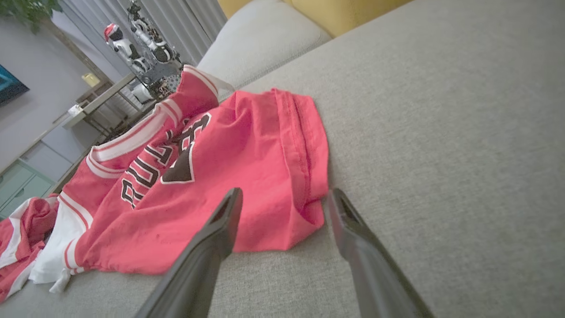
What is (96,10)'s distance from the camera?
282.7cm

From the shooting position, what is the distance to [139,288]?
0.189m

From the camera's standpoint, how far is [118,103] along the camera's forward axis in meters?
2.878

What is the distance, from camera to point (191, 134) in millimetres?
256

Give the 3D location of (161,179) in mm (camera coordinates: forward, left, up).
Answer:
(217, 122, -3)

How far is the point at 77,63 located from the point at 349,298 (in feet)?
13.339

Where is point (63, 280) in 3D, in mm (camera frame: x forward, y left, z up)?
(244, 259, -122)

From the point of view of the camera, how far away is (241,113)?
21.5cm

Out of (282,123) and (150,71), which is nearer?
(282,123)

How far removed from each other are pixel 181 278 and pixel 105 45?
4461mm

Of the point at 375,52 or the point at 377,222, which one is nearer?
the point at 377,222

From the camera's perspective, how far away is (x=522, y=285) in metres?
0.093

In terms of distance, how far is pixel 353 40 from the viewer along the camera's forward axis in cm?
31.1

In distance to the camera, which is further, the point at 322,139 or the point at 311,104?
the point at 311,104

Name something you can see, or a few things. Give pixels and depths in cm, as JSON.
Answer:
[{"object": "jersey", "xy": [212, 176], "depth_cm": 21.6}]

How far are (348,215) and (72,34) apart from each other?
439.1cm

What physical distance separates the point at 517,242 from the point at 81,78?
3.978m

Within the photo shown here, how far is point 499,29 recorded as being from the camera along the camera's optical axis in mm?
186
